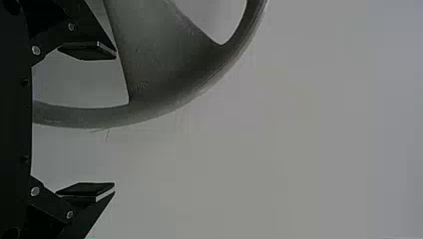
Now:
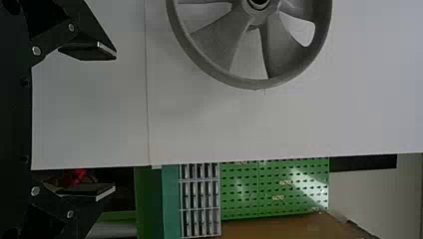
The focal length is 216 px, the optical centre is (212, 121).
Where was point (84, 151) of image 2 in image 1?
out of view
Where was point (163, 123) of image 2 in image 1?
out of view
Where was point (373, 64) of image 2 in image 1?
[363, 89]
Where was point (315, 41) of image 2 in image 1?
[238, 34]
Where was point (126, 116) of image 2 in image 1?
out of view
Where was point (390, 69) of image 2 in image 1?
[390, 100]
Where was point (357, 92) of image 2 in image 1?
[331, 135]
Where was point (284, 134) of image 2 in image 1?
[193, 200]
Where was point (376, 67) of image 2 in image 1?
[367, 95]
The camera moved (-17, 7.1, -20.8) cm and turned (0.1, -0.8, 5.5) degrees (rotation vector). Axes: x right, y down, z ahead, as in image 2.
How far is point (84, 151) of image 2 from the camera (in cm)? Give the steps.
In image 1: out of view, so can't triangulate
Depth by eye ~ 43.2 cm
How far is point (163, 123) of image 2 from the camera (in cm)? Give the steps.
In image 1: out of view, so can't triangulate
Depth by eye ~ 44.6 cm
